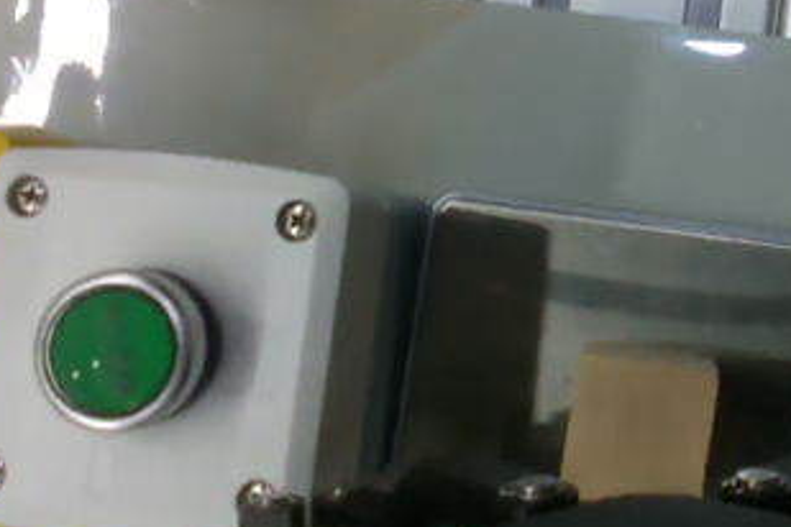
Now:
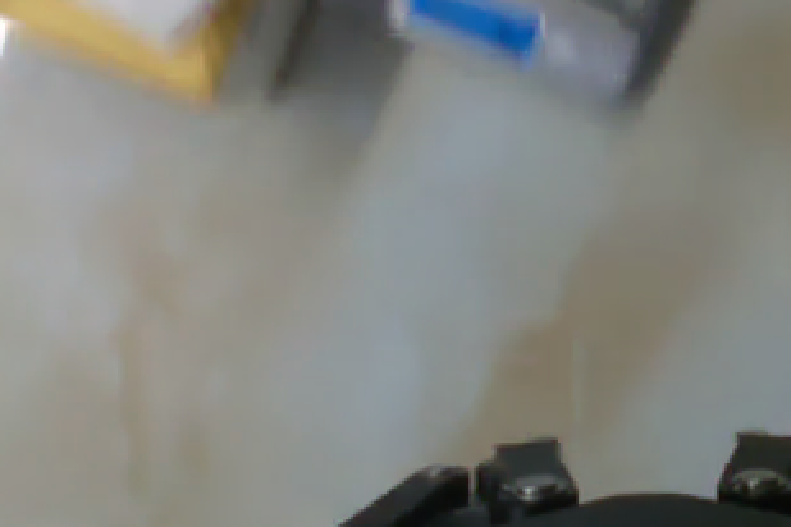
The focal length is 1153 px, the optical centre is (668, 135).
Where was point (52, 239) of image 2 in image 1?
out of view
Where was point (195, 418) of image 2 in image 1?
out of view
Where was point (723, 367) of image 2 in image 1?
out of view
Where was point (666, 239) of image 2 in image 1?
out of view
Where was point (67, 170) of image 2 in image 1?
out of view
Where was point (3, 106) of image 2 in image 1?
out of view
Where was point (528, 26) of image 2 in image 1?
out of view
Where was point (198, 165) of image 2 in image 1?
out of view
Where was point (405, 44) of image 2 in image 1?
out of view
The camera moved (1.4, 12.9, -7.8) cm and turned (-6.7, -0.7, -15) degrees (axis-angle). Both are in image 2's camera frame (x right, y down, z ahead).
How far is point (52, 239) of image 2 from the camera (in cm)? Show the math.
Match in image 1: out of view, so can't triangulate
Estimated depth ≈ 37.4 cm
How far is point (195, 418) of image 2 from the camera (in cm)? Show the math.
Match in image 1: out of view, so can't triangulate
Estimated depth ≈ 37.5 cm
